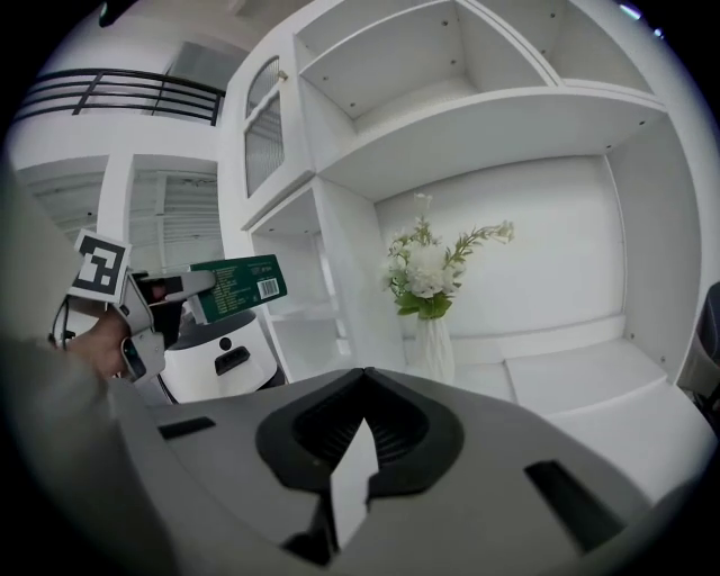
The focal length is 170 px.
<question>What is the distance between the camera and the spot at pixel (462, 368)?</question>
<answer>40.3 centimeters</answer>
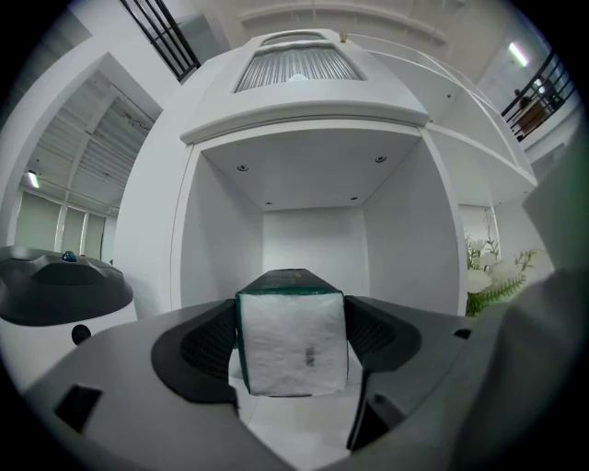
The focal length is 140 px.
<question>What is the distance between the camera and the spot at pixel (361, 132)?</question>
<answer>11.5 centimeters</answer>
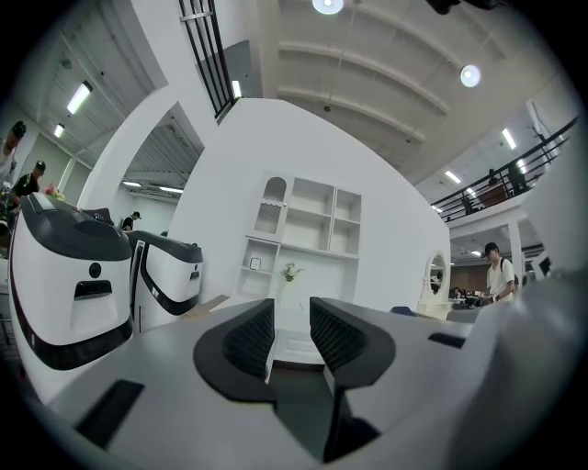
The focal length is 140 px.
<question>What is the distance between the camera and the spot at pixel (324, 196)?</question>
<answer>143.6 centimeters</answer>
